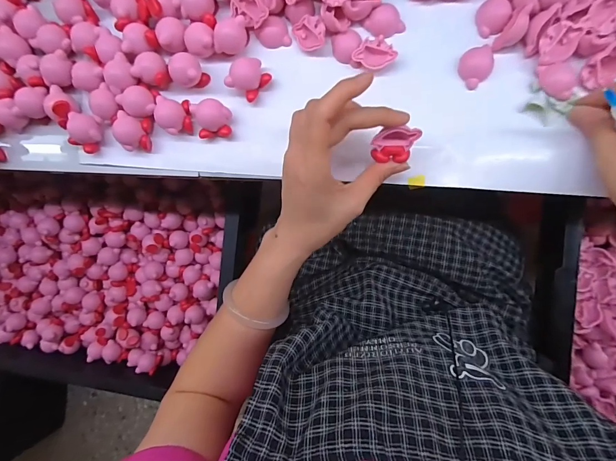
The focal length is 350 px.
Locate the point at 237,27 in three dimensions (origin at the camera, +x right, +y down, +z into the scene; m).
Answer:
(-0.063, -0.183, 0.313)

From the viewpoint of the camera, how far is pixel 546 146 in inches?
12.16

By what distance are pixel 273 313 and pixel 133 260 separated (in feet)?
1.16

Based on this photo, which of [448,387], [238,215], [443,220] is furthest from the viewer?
[238,215]

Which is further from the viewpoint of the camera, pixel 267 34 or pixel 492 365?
pixel 267 34

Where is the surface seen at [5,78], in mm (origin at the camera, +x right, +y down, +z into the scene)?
(-309, -156, 355)

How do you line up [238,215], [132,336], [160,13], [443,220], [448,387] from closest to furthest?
[448,387] → [160,13] → [443,220] → [238,215] → [132,336]

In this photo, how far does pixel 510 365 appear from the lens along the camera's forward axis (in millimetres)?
278

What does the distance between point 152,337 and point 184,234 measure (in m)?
0.18

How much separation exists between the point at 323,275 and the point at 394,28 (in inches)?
11.02

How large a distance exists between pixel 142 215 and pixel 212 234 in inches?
4.34

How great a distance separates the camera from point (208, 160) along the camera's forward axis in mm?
346

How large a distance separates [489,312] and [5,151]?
0.53m

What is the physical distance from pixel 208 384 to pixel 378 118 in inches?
11.84

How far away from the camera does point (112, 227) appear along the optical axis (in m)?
0.55

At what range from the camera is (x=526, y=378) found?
0.27 meters

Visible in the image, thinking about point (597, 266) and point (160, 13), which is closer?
point (160, 13)

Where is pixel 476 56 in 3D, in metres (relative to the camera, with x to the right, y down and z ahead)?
(0.147, -0.153, 0.303)

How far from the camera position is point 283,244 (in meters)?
0.30

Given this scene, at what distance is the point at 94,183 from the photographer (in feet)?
1.91

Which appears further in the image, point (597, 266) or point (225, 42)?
point (597, 266)

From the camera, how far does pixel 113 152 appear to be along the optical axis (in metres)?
0.36

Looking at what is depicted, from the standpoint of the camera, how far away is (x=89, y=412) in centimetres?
126.3
